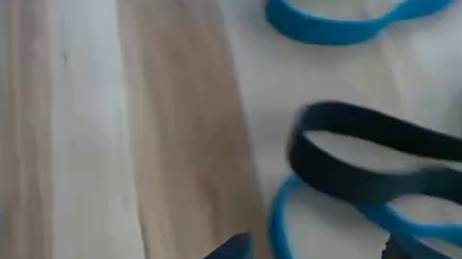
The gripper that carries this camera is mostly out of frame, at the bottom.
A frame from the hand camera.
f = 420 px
**Question:** Tell me the along-axis distance from the gripper's tips to the black strip. Report lengths in inches. No need to be exact.
**Answer:** 2

**Question:** Looking at the image, is the black strip situated on the gripper's left or right?
**Answer:** right

